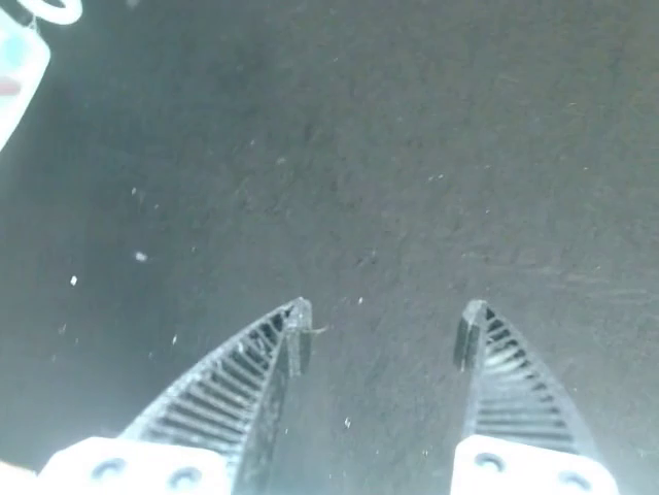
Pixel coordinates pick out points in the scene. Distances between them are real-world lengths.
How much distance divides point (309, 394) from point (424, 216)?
0.440 ft

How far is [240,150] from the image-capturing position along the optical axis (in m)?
0.30

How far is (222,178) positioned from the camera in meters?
0.30

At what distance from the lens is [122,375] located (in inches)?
11.55

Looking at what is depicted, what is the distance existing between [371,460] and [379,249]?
132 millimetres

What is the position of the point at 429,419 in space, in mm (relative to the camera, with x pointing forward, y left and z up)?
(292, -55, -107)

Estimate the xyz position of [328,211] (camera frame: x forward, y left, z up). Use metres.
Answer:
(0.296, 0.008, 0.023)

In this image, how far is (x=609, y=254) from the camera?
29.6 cm

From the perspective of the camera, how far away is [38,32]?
30.1cm

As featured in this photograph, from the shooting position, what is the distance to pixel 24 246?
11.62 inches

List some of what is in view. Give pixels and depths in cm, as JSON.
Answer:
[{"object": "pouch", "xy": [15, 67], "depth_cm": 29.0}]

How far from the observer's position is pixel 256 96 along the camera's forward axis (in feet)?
0.98

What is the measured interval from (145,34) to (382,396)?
0.28 m

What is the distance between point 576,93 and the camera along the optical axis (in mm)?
297

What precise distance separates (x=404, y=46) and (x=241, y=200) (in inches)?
5.64
